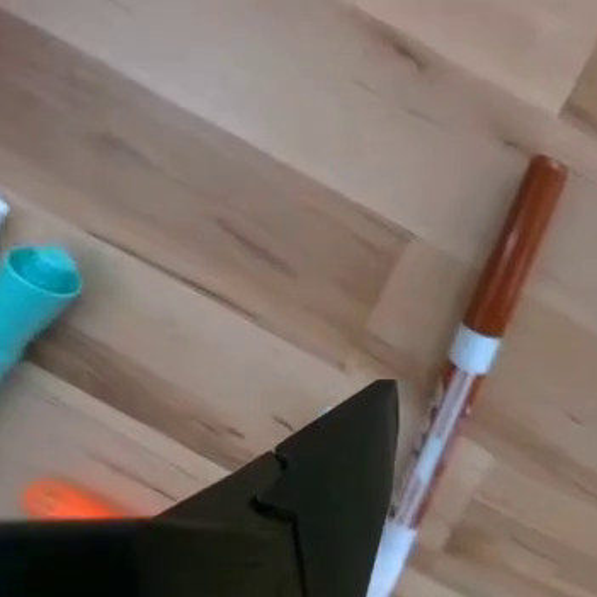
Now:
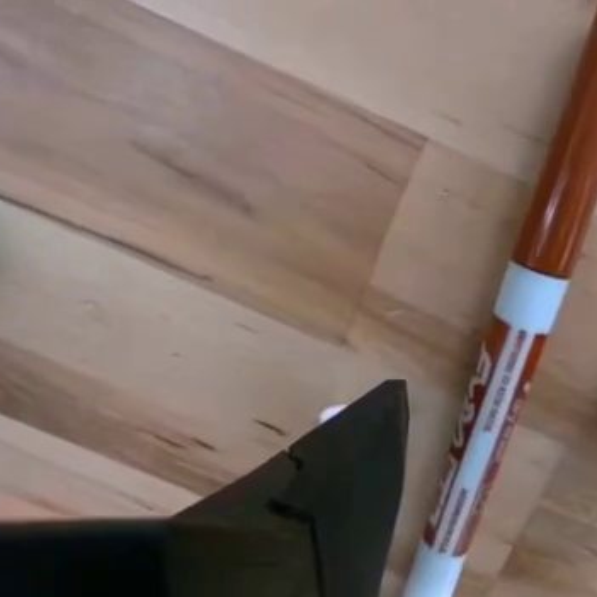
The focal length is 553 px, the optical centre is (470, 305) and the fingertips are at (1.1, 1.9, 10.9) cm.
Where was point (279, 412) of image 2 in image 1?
[291, 413]
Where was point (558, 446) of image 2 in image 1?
[489, 455]
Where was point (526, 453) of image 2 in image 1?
[466, 458]
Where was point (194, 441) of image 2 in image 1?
[229, 429]
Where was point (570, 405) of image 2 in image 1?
[501, 426]
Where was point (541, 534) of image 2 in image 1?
[475, 521]
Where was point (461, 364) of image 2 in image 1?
[424, 390]
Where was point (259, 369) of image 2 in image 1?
[284, 382]
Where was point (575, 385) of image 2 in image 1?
[505, 412]
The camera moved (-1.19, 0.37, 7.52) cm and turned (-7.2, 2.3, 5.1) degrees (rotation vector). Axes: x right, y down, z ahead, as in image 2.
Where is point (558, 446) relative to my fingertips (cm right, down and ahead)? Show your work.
Same point in image 1: (489, 455)
Lens distortion: small
Without the rotation = (489, 455) rotated by (7.2, -2.3, -5.1) degrees = (476, 381)
Parallax in x = 476 - 558 = -82 px
Pixels from centre = 476 - 470 = 6 px
Depth = (focal length * move right - pixels from centre * move ahead) / parallax = (553 * (-1.19) - 6 * 7.52) / (-82) = (-658.07 - 45.12) / (-82) = -703.19 / (-82) = 8.6 cm
Right of the camera = (x - centre x) * depth / focal length = (558 - 470) * 8.6 / 553 = 1.4 cm
Down from the camera = (y - centre y) * depth / focal length = (446 - 305) * 8.6 / 553 = 2.2 cm
From the fingertips = (right, down, depth) - fingertips = (1.4, 2.2, 8.6) - (1.1, 1.9, 10.9) = (0.3, 0.3, -2.3) cm
Between the fingers? yes
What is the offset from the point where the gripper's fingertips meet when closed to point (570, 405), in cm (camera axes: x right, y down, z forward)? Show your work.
Same point in image 1: (501, 426)
Lens distortion: small
Without the rotation = (501, 426) rotated by (7.2, -2.3, -5.1) degrees = (486, 353)
Parallax in x = 486 - 570 = -84 px
Pixels from centre = 486 - 470 = 16 px
Depth = (focal length * move right - pixels from centre * move ahead) / parallax = (553 * (-1.19) - 16 * 7.52) / (-84) = (-658.07 - 120.32) / (-84) = -778.39 / (-84) = 9.3 cm
Right of the camera = (x - centre x) * depth / focal length = (570 - 470) * 9.3 / 553 = 1.7 cm
Down from the camera = (y - centre y) * depth / focal length = (405 - 305) * 9.3 / 553 = 1.7 cm
From the fingertips = (right, down, depth) - fingertips = (1.7, 1.7, 9.3) - (1.1, 1.9, 10.9) = (0.6, -0.2, -1.6) cm
Between the fingers? yes
